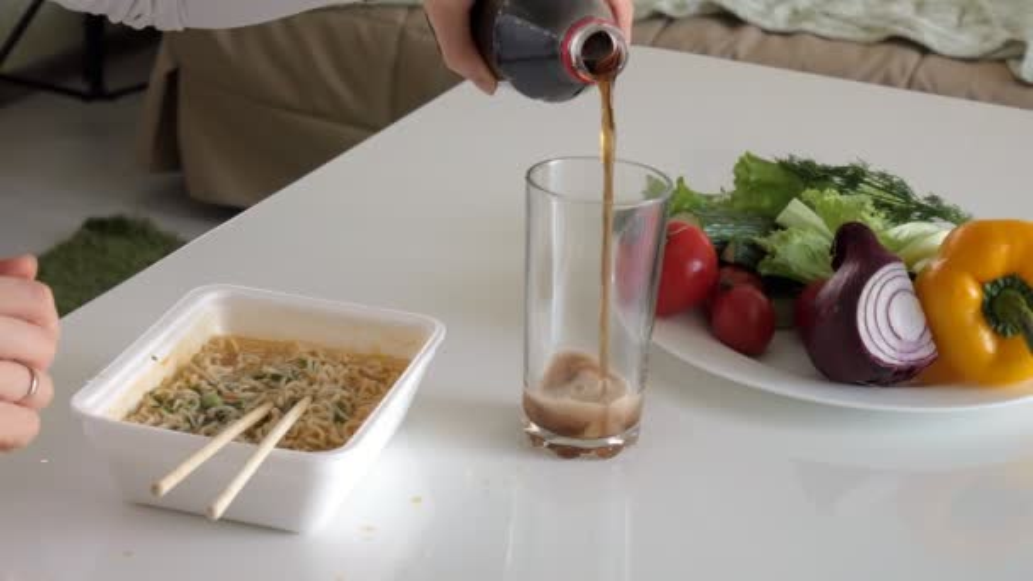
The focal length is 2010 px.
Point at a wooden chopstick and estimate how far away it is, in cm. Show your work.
Position in the image: (209, 449)
Opposite edges: (152, 493), (270, 401)
Size in pixels = sqrt((270 - 152)^2 + (493 - 401)^2) = 150 px
True size ≈ 6.5 cm
Depth = focal length * true size / size in pixels = 2010 * 6.5 / 150 = 87.1 cm
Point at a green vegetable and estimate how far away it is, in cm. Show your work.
Position in the image: (875, 189)
Opposite edges: (778, 160), (969, 219)
Size in pixels = sqrt((969 - 778)^2 + (219 - 160)^2) = 200 px
True size ≈ 11.7 cm
Depth = focal length * true size / size in pixels = 2010 * 11.7 / 200 = 117.6 cm
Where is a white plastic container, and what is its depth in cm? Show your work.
Position in the image: (282, 469)
Opposite edges: (89, 439), (432, 357)
Size in pixels = sqrt((432 - 89)^2 + (439 - 357)^2) = 353 px
True size ≈ 16.5 cm
Depth = focal length * true size / size in pixels = 2010 * 16.5 / 353 = 94.0 cm
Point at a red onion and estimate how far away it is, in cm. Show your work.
Position in the image: (869, 316)
Opposite edges: (852, 223), (880, 384)
Size in pixels = sqrt((880 - 852)^2 + (384 - 223)^2) = 163 px
True size ≈ 8.4 cm
Depth = focal length * true size / size in pixels = 2010 * 8.4 / 163 = 103.6 cm
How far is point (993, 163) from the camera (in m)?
1.402
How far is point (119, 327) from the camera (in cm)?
109.1
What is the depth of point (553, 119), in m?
1.453
